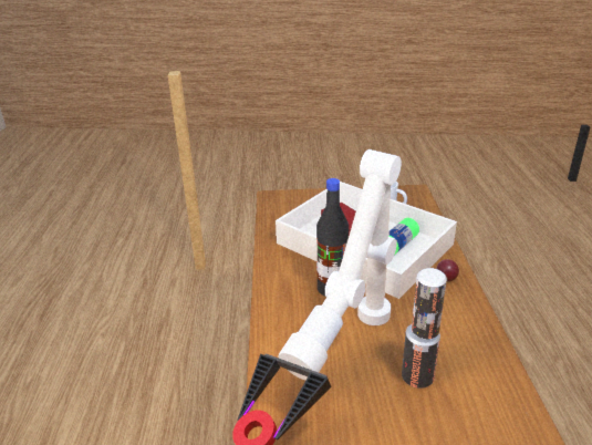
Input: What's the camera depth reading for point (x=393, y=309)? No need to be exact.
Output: 129 centimeters
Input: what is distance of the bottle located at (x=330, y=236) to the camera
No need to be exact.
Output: 124 centimeters
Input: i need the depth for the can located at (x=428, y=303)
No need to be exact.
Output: 98 centimeters
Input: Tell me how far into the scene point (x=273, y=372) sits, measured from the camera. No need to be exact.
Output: 100 centimeters
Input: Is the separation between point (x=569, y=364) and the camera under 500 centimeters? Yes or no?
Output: yes
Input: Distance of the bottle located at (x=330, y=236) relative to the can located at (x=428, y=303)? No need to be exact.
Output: 33 centimeters
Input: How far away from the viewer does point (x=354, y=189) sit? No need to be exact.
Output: 166 centimeters
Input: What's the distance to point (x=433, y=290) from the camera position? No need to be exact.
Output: 96 centimeters
